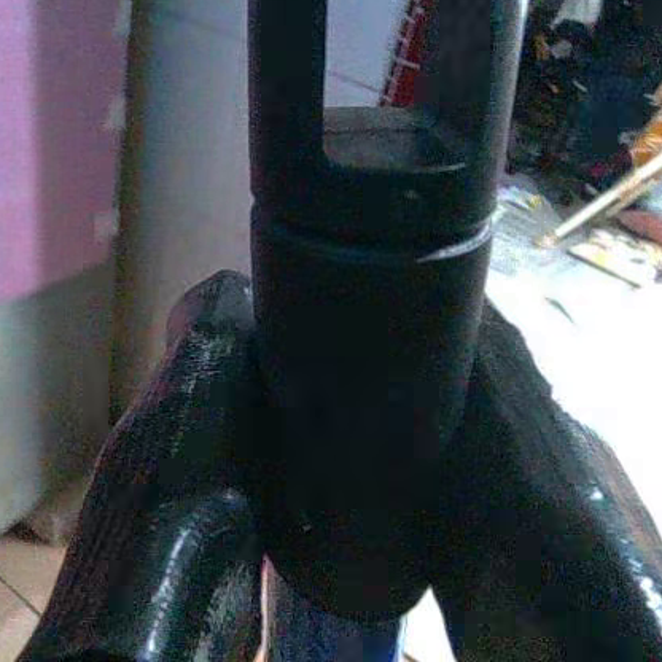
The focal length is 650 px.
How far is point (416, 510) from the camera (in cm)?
6.9
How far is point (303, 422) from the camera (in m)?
0.065
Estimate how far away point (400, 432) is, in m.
0.063
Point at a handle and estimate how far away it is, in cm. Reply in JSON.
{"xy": [443, 188], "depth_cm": 5.7}
